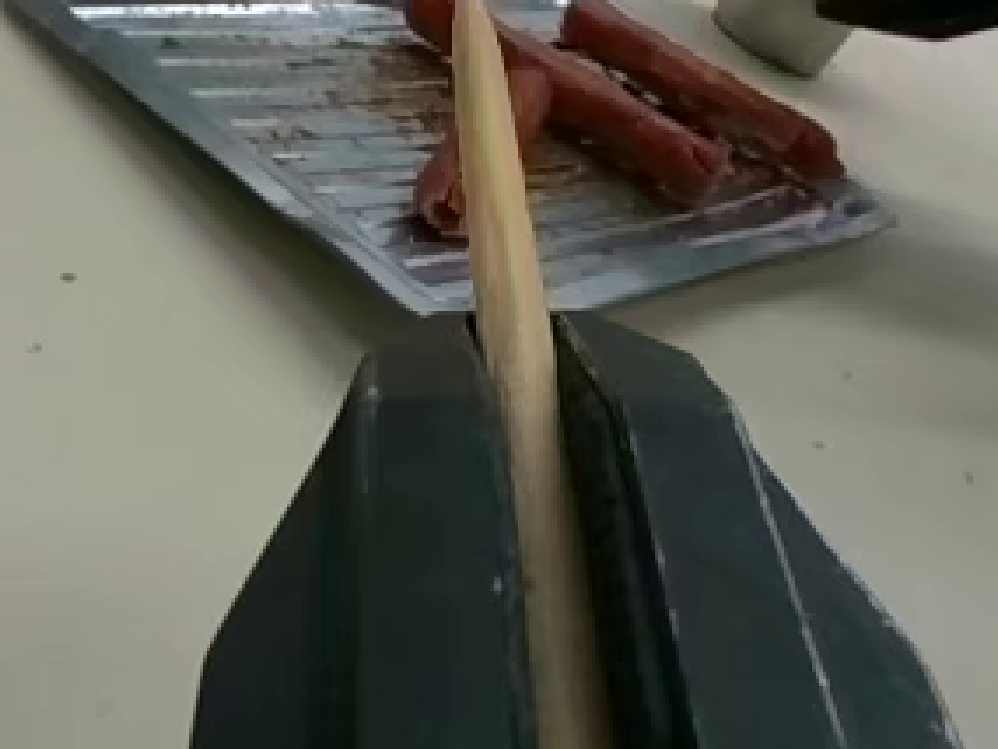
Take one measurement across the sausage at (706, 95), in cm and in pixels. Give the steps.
Physical size ~ 9.1 cm
Opposite edges: (565, 14), (841, 172)
Size in the image = sqrt((841 - 565)**2 + (172 - 14)**2) = 318 px
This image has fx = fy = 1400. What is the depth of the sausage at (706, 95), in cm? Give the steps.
Depth = focal length * physical size / size in the image = 1400 * 9.1 / 318 = 40.1 cm
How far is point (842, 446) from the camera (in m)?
0.29
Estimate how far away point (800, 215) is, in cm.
36.8
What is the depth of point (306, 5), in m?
0.35
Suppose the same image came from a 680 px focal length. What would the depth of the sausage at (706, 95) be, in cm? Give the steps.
Depth = focal length * physical size / size in the image = 680 * 9.1 / 318 = 19.5 cm
